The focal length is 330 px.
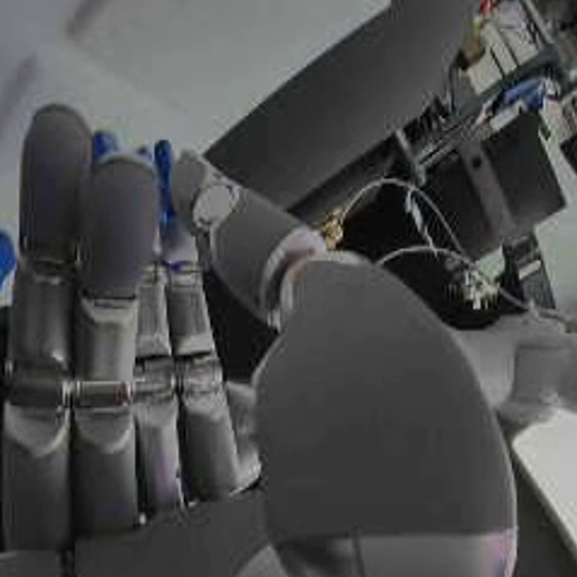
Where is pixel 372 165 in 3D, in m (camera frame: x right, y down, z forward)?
(0.376, -0.430, 1.381)

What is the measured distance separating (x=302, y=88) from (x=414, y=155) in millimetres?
978

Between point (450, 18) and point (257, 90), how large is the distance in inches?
9.28

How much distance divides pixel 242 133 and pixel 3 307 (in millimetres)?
260

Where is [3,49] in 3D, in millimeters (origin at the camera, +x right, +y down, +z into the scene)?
(-100, -73, 77)

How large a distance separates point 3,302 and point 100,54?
0.219m

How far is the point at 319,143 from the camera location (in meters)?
0.431

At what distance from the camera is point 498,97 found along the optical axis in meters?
0.965

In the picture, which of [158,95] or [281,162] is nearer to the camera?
[158,95]

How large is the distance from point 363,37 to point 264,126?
0.111 meters

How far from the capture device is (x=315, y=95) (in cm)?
29.6

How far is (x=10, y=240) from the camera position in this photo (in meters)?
0.161

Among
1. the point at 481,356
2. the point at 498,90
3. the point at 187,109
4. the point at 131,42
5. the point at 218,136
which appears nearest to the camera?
the point at 131,42

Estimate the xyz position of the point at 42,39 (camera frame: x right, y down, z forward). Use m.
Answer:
(-0.090, -0.079, 0.087)

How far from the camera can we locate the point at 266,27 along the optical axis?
0.546 feet

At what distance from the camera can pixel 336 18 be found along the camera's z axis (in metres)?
0.198

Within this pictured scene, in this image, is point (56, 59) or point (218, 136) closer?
point (56, 59)

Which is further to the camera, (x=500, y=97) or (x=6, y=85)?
(x=500, y=97)

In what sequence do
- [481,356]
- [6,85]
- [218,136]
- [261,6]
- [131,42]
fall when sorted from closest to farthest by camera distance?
[6,85] < [131,42] < [261,6] < [218,136] < [481,356]

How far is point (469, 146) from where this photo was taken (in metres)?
1.050

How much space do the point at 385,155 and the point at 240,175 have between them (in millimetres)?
1130

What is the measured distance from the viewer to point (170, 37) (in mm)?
130

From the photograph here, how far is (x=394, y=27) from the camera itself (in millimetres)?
255
